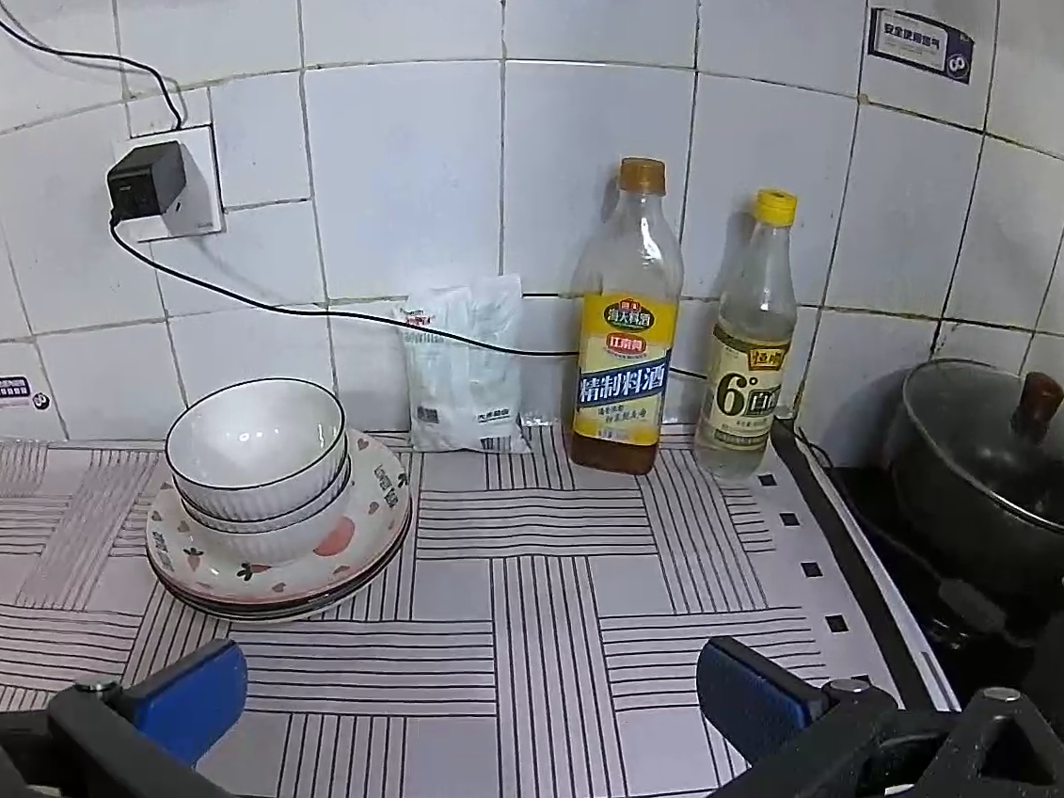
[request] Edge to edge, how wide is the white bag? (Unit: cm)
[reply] about 8.6 cm
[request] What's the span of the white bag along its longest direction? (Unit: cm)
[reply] about 13.6 cm
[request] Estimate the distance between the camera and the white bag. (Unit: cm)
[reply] about 55.7 cm
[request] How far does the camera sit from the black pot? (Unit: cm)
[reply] about 51.4 cm
